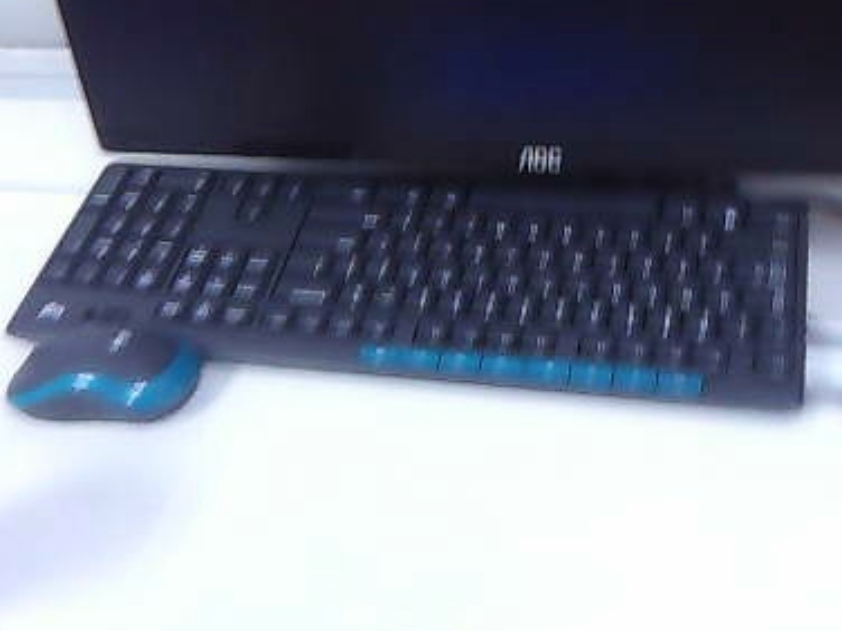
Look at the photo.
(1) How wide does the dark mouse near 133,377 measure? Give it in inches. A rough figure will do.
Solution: About 2 inches.
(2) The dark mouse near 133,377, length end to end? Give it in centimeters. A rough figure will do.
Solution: close to 9 centimeters
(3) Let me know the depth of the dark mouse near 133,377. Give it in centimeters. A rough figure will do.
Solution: 51 centimeters.
